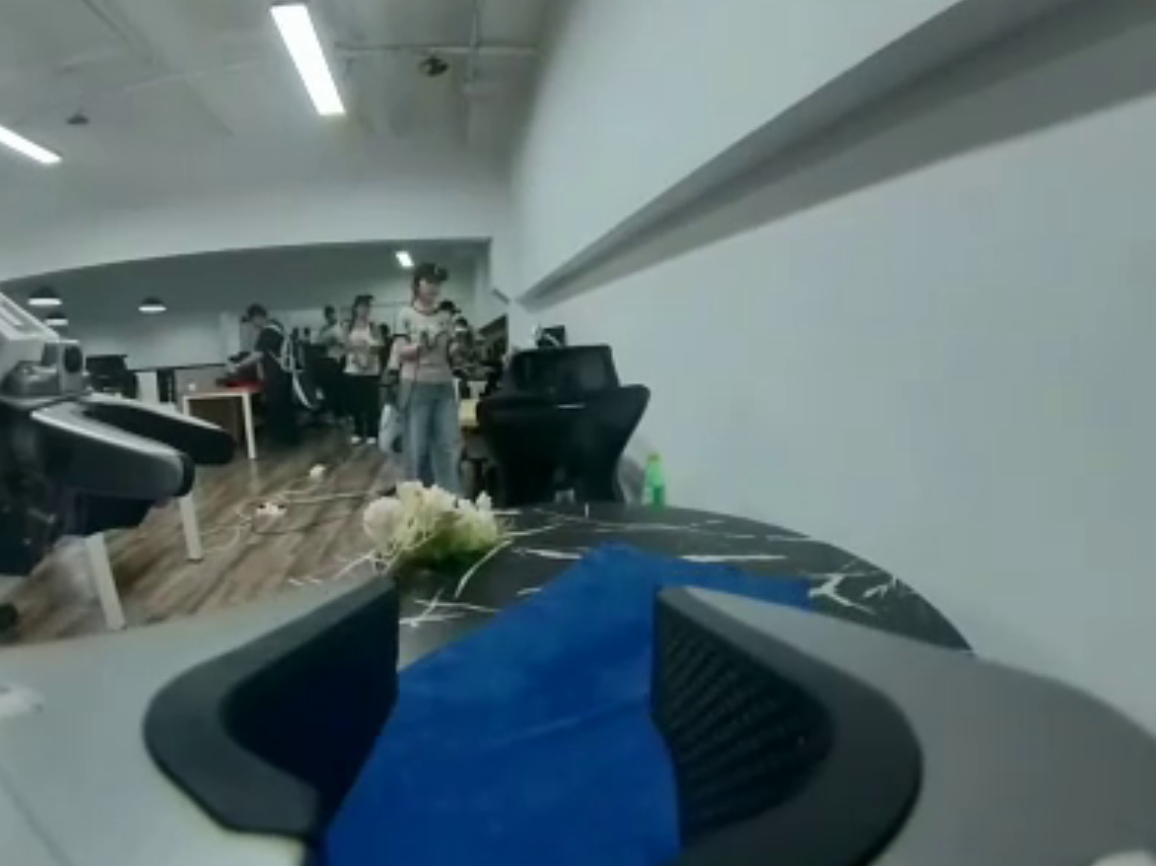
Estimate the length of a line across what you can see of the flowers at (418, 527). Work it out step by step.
Physical size ~ 20.6 cm
Endpoints: (362, 527), (501, 527)
Size in pixels = 501 - 362 = 139 px
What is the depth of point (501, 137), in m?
4.007
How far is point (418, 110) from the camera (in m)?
3.583
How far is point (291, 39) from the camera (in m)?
2.002
